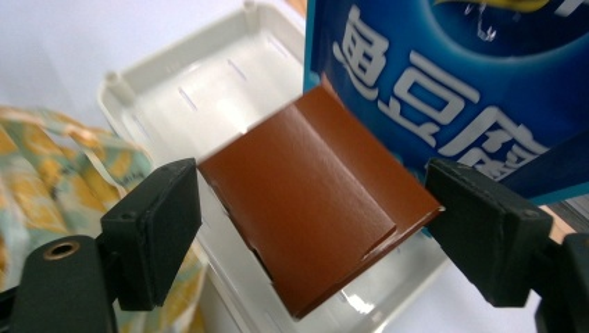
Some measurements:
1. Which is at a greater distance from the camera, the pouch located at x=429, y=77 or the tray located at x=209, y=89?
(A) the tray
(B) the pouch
A
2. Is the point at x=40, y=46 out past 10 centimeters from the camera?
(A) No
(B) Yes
B
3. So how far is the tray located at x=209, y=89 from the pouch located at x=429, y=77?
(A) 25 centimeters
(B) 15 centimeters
A
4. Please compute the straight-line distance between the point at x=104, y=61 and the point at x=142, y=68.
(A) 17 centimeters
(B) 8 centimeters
B
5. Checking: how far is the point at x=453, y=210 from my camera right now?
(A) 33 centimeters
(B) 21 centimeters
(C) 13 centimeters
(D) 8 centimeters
D
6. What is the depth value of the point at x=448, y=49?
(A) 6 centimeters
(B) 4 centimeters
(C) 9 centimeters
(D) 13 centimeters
D
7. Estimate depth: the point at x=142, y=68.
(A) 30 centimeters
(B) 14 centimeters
A
